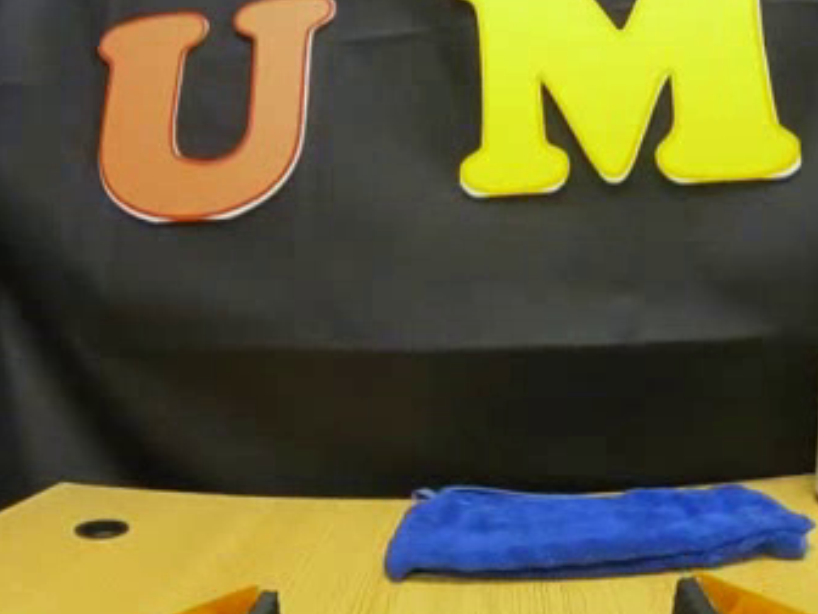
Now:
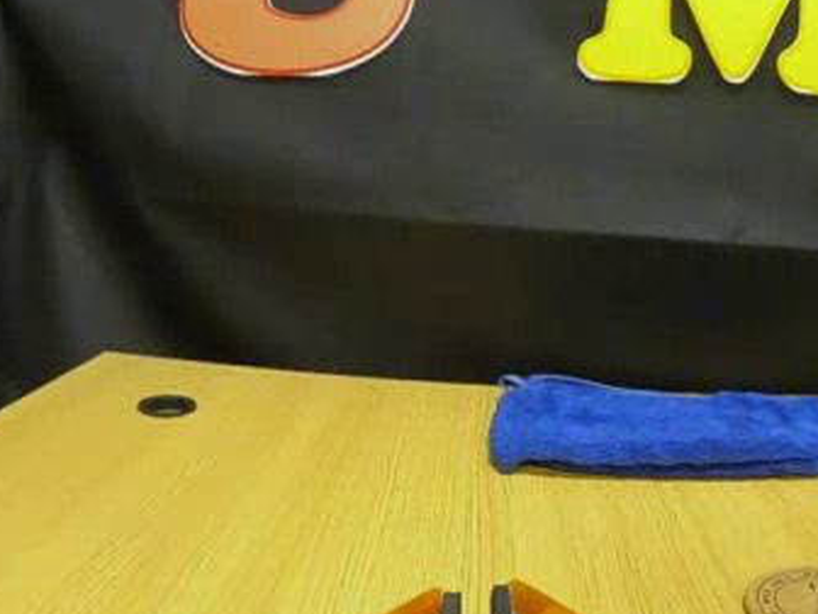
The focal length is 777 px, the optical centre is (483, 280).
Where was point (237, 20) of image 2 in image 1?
[149, 169]
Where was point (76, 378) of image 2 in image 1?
[26, 506]
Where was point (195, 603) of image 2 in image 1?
out of view
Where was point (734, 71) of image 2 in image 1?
[612, 171]
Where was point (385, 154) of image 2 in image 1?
[290, 285]
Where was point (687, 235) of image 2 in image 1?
[583, 337]
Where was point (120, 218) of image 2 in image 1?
[66, 357]
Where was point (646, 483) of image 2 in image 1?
[535, 587]
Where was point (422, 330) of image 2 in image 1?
[343, 449]
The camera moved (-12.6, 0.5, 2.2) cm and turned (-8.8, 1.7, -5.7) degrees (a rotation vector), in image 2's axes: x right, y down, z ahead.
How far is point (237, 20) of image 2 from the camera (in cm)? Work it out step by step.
Same point in image 1: (149, 169)
Lens distortion: too large to triangulate
Depth ≈ 79.2 cm
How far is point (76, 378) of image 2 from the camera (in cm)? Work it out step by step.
Same point in image 1: (26, 506)
Lens distortion: too large to triangulate
Depth ≈ 70.2 cm
